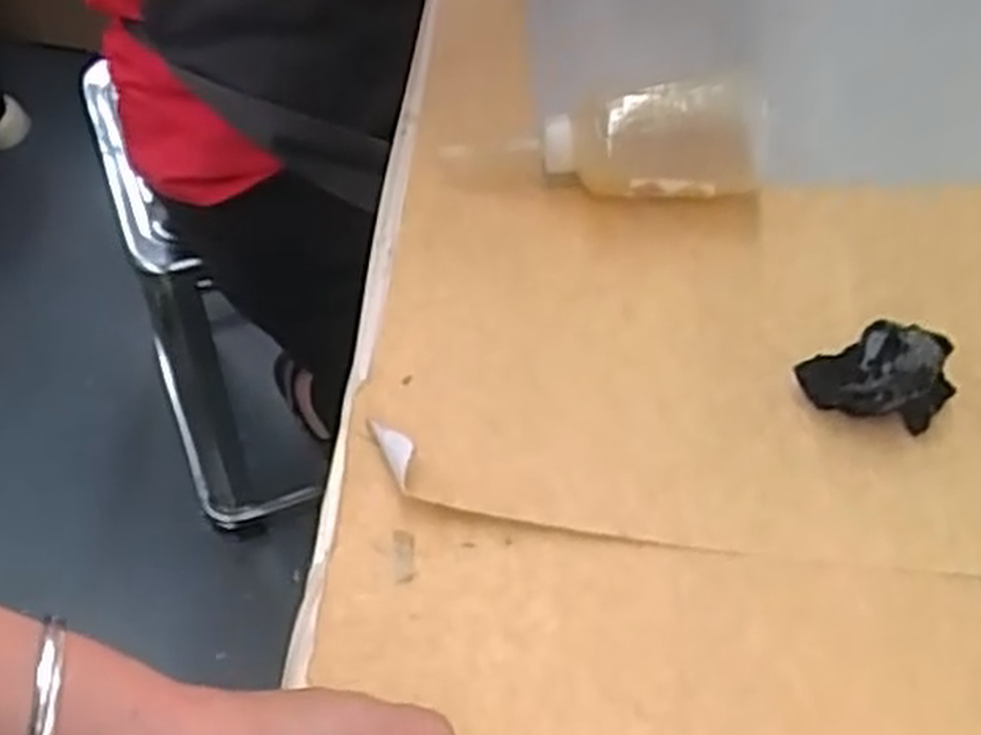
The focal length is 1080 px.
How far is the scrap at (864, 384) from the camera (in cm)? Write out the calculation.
Endpoints: (800, 362), (947, 402)
True size ≈ 7.2 cm
Size in pixels = sqrt((947 - 800)^2 + (402 - 362)^2) = 152 px
Distance from the camera = focal length * true size / size in pixels = 1080 * 7.2 / 152 = 51.2 cm
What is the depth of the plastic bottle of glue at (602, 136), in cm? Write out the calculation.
Endpoints: (440, 155), (765, 116)
True size ≈ 17.4 cm
Size in pixels = sqrt((765 - 440)^2 + (155 - 116)^2) = 327 px
Distance from the camera = focal length * true size / size in pixels = 1080 * 17.4 / 327 = 57.5 cm
